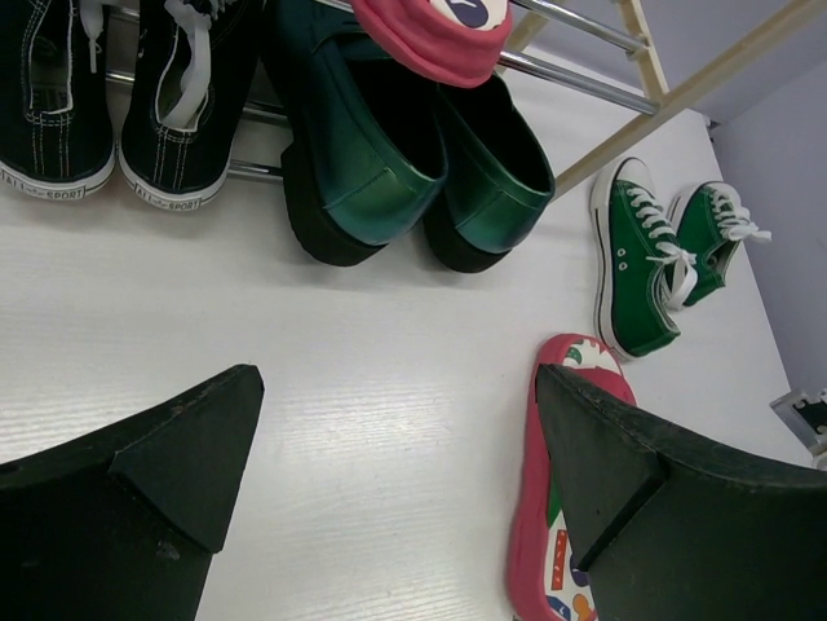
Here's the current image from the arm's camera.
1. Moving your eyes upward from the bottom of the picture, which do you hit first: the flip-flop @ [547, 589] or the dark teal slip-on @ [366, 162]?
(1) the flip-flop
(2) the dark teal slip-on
(1) the flip-flop
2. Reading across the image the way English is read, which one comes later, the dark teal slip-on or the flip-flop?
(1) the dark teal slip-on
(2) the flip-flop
(2) the flip-flop
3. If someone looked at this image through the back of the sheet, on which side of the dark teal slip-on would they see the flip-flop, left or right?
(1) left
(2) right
(1) left
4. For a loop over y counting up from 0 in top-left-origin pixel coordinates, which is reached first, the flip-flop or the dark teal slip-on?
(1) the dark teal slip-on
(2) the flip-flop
(1) the dark teal slip-on
